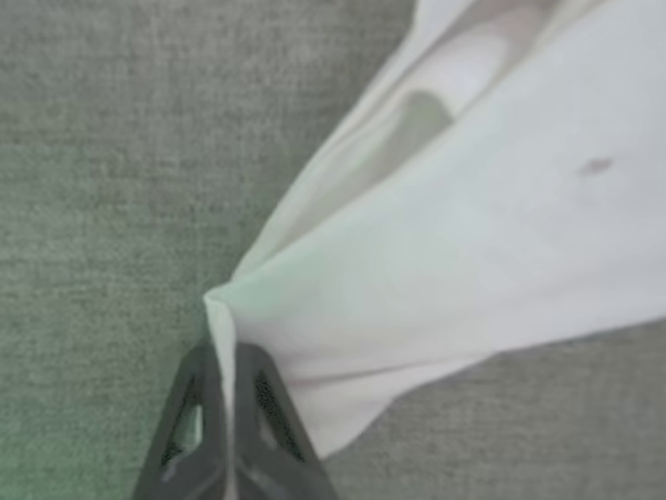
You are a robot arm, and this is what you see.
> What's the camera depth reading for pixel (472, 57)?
0.095 metres.
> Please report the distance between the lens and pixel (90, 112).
0.086 metres.
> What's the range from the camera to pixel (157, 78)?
0.088 metres.
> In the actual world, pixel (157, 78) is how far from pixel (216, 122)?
0.010 metres.
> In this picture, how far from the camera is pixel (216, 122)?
0.090 metres.
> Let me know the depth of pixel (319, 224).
0.096 metres.
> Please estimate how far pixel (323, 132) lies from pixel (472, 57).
0.023 metres.
